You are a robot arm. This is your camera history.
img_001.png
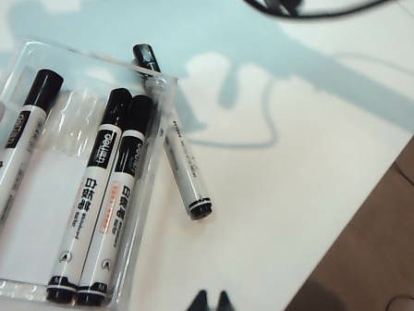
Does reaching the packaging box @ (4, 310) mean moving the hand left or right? Left.
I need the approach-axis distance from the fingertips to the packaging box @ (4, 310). 7 centimetres.
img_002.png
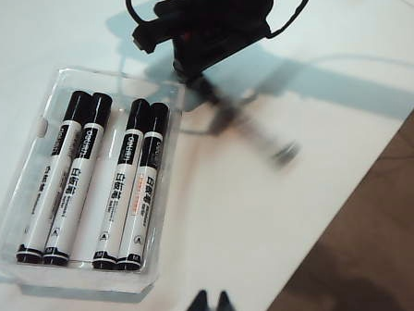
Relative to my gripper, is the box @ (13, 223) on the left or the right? Left.
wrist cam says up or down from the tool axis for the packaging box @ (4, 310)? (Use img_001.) Down.
